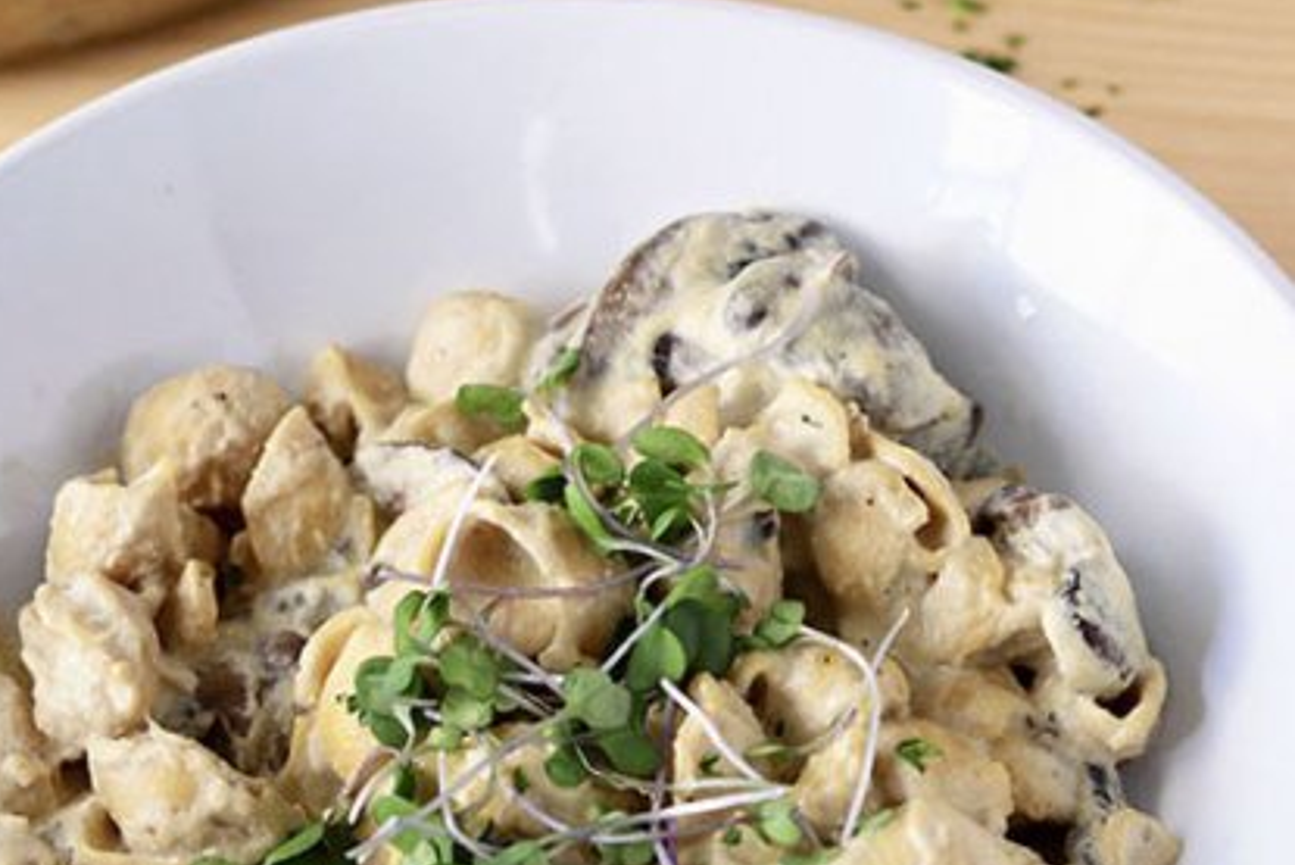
Question: Estimate how far from the lens the creamy pasta dish seen at (557, 794) is. Round it. Don't use digits.
Answer: Fifty-four centimetres

Question: Distance between the creamy pasta dish seen at (557, 794) and the surface at (269, 588) please
Round it. Don't use digits.
Answer: Seven centimetres

Question: The sliced mushroom seen at (766, 326) — depth? Round it. Don't use digits.
Answer: Fifty-nine centimetres

Question: Estimate depth: the surface at (269, 588). Round it. Don't use digits.
Answer: Fifty-nine centimetres

Question: depth from camera for the surface at (210, 498)
Round it. Don't use digits.
Answer: Sixty centimetres

Question: If I'm looking through this camera, how far away is the surface at (301, 535)? Round it. Don't use digits.
Answer: Fifty-nine centimetres

